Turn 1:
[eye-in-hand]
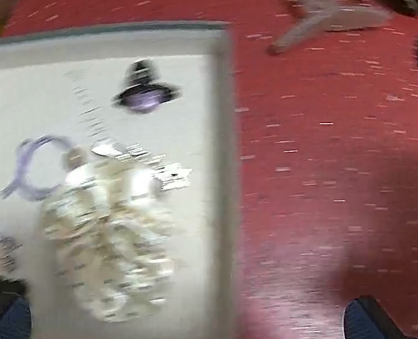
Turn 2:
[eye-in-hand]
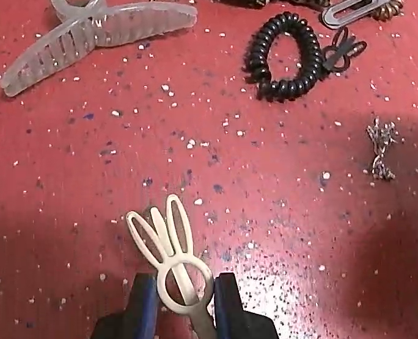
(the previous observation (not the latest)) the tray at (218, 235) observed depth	233 millimetres
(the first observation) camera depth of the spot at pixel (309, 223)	239 millimetres
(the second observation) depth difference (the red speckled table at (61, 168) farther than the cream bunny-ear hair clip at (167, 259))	42 millimetres
